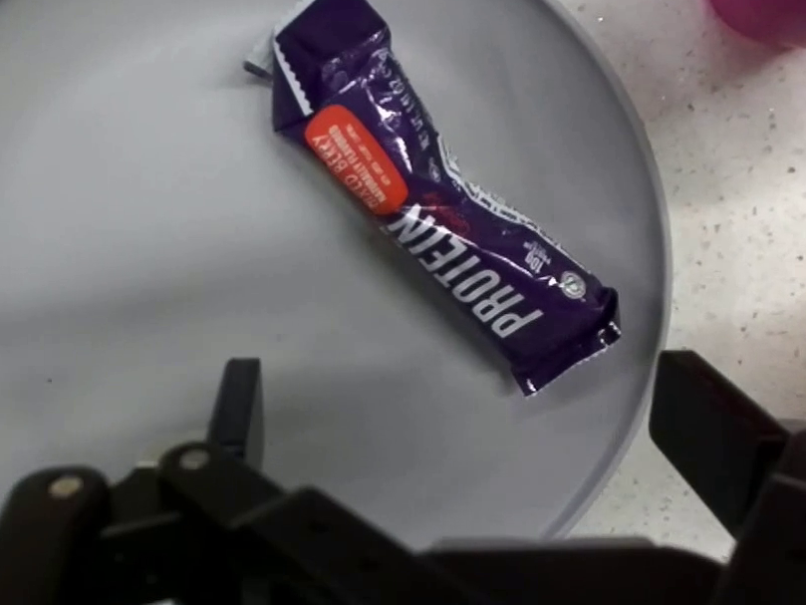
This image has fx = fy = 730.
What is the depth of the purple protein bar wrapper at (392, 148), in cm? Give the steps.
True size ≈ 14.3 cm
Edges: (283, 20), (575, 364)
Size in the image = √((575 − 283)² + (364 − 20)²) = 451 px
Distance from the camera = focal length × true size / size in the image = 730 × 14.3 / 451 = 23.1 cm
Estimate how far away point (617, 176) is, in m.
0.24
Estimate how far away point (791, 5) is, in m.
0.19
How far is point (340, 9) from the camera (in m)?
0.20
